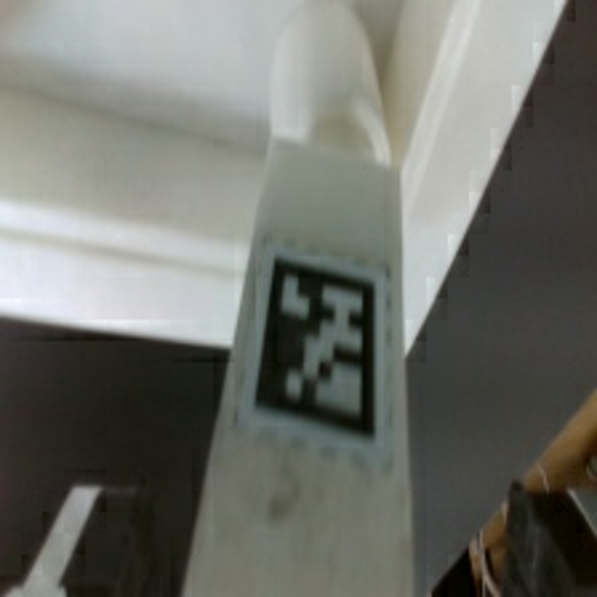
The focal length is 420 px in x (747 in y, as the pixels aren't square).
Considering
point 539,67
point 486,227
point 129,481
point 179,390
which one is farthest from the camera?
point 129,481

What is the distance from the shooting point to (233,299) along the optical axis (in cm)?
13.7

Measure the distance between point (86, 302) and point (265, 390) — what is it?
0.283 feet

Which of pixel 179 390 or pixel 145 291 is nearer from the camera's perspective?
pixel 145 291

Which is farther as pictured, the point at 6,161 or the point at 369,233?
the point at 6,161

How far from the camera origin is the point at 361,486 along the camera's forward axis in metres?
0.07

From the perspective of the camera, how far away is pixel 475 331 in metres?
0.21

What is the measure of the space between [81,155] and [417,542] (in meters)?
0.29

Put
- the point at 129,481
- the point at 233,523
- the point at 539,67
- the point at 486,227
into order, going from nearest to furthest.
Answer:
1. the point at 233,523
2. the point at 539,67
3. the point at 486,227
4. the point at 129,481

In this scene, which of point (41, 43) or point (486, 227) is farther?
point (486, 227)

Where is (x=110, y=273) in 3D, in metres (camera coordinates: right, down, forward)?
(-0.058, -0.004, 0.127)

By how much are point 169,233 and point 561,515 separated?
10.2 cm

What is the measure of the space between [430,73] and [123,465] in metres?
0.21

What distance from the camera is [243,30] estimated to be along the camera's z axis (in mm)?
123

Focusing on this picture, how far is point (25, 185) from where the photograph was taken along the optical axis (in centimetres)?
11.4

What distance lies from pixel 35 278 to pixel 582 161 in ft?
0.63

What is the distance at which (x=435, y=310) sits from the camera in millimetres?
197

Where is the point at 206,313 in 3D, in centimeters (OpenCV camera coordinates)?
(-3.2, 0.4, 13.9)

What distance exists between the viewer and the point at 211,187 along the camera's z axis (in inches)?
5.14

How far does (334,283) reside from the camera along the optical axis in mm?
82

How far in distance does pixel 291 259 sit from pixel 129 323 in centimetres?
7.9

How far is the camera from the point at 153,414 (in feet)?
0.71

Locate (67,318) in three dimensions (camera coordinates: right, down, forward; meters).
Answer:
(-0.074, 0.004, 0.134)
